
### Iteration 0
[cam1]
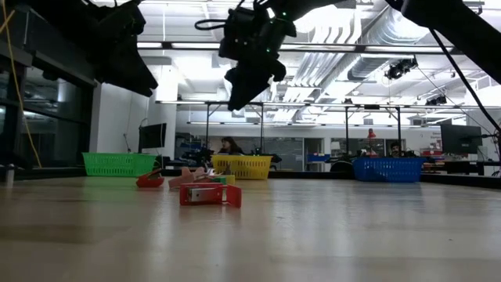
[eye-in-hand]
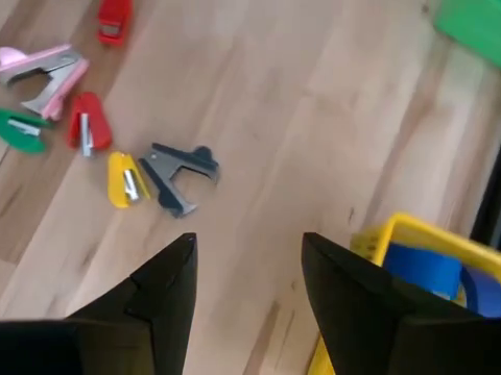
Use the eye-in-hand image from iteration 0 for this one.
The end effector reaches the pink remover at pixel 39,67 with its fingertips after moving 14 cm left, 5 cm up and 15 cm forward.

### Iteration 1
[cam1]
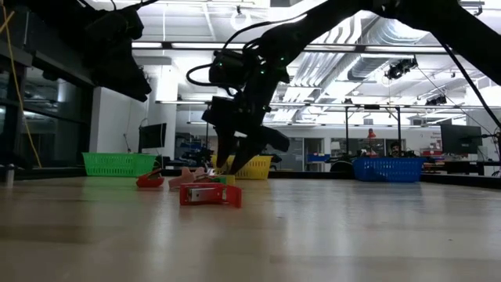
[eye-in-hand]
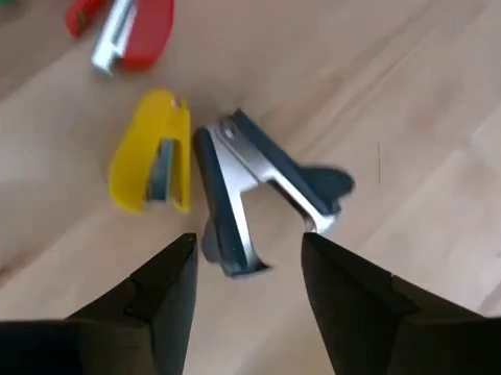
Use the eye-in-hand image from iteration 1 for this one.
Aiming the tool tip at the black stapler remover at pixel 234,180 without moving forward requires 1 cm left and 2 cm up.
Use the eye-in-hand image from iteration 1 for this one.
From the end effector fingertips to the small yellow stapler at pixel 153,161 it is 4 cm.
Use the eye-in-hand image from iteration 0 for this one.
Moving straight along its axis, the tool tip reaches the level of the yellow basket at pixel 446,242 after 10 cm.
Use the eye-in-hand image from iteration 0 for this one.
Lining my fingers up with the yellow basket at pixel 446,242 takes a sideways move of 14 cm right.
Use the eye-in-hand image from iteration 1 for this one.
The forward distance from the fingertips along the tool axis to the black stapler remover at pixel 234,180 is 1 cm.
